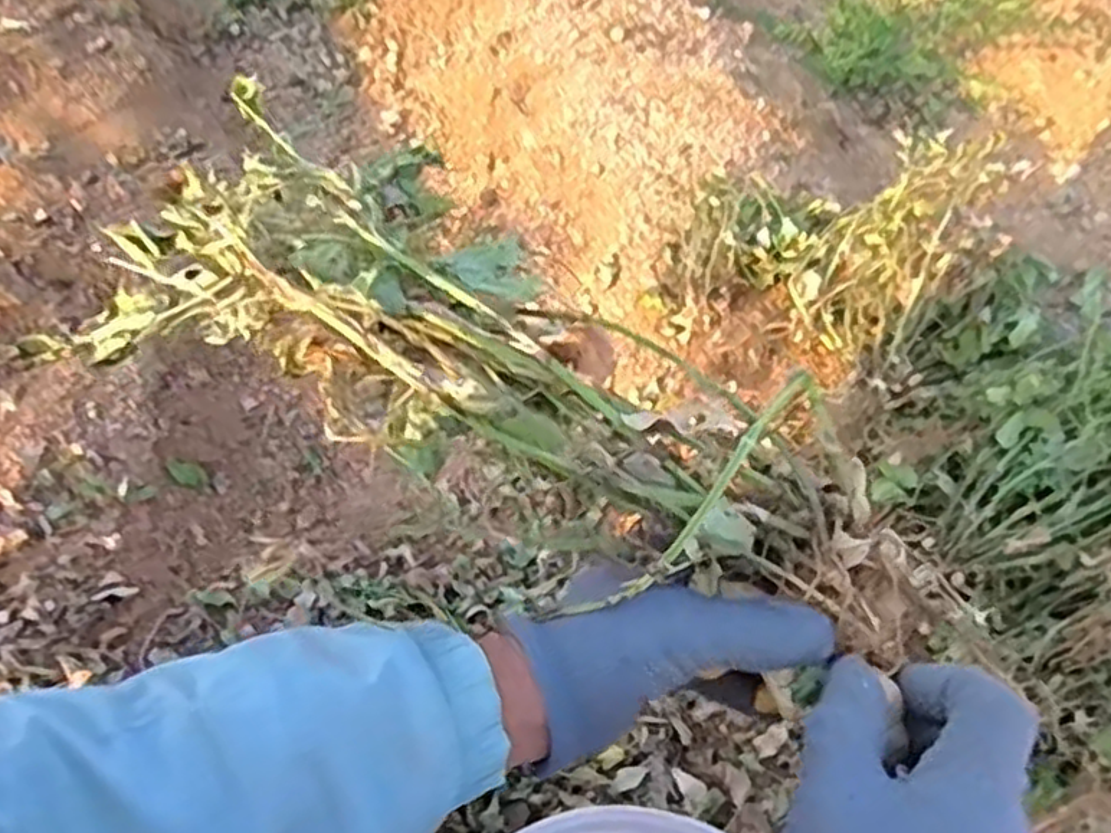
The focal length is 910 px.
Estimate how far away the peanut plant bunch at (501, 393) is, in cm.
36.5
